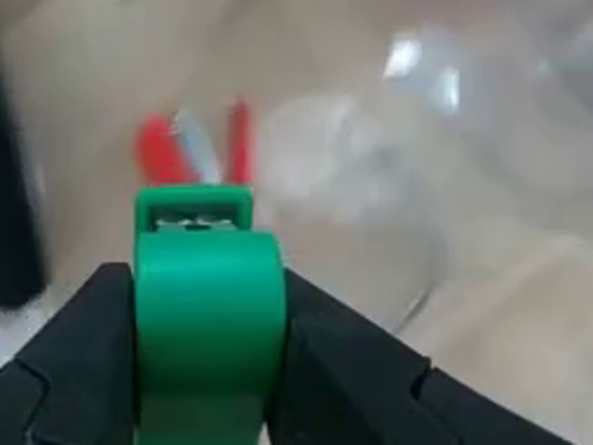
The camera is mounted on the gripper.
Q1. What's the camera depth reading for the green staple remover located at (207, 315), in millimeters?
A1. 89 mm

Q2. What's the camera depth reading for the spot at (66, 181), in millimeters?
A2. 212 mm

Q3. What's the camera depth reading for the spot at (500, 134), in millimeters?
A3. 240 mm

